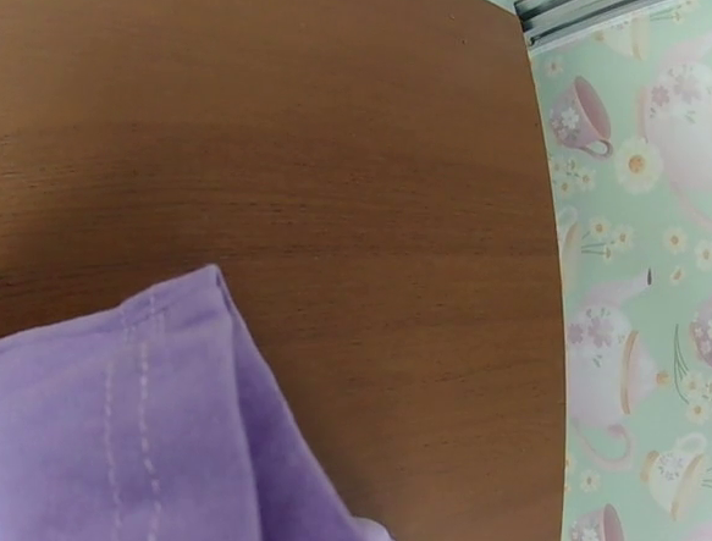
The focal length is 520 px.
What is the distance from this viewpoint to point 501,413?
256 mm

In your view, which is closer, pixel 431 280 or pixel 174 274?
pixel 174 274

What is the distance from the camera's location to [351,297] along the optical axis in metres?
0.211

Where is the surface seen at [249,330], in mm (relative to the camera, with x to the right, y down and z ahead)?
(-39, 21, 184)

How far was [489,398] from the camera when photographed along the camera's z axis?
251 mm

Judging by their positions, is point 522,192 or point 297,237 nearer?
point 297,237

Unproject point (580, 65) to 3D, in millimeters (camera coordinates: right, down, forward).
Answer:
(170, -163, 342)

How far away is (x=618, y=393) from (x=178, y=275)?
0.997ft

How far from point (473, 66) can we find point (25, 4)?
23.2cm

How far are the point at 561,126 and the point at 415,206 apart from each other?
0.202 m

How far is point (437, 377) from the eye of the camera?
9.18 inches

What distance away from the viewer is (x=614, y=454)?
1.057ft

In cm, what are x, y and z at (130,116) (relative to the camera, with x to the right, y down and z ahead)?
(-8.1, -5.8, 16.6)

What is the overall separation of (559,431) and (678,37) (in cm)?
28.5

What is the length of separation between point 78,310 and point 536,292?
0.764ft

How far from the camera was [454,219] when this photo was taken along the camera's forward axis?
0.248m

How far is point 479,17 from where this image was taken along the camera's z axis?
28.4 cm

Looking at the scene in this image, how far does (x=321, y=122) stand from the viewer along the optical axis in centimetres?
21.1

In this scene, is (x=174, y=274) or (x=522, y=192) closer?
(x=174, y=274)

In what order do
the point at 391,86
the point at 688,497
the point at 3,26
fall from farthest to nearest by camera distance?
the point at 688,497 > the point at 391,86 > the point at 3,26

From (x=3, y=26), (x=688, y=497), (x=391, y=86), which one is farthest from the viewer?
(x=688, y=497)

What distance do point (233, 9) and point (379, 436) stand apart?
0.194 meters

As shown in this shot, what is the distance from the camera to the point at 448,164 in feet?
0.823
